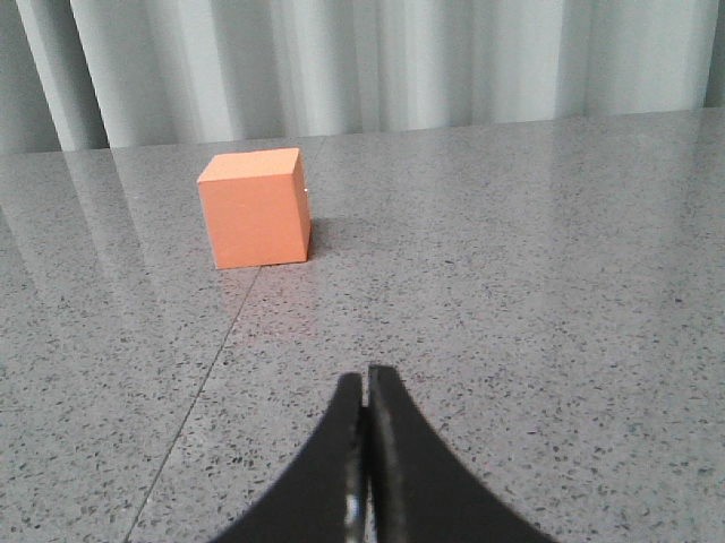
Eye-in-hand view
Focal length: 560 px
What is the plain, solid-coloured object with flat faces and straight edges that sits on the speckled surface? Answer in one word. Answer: Block
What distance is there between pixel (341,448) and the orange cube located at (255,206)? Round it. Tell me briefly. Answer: Straight line: 29 cm.
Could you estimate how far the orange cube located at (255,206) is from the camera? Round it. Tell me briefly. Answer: Roughly 36 cm from the viewpoint.
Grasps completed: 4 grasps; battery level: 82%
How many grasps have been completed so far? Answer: So far, 4 grasps have been completed.
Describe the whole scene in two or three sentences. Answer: A single orange block rests on a speckled grey surface, towards the left and back. Behind the surface is a pale backdrop with vertical folds or ridges. A dark, pointed shape, probably part of the gripper, rises from the bottom edge of the view.
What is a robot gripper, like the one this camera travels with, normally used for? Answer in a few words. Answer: Grasping and moving objects
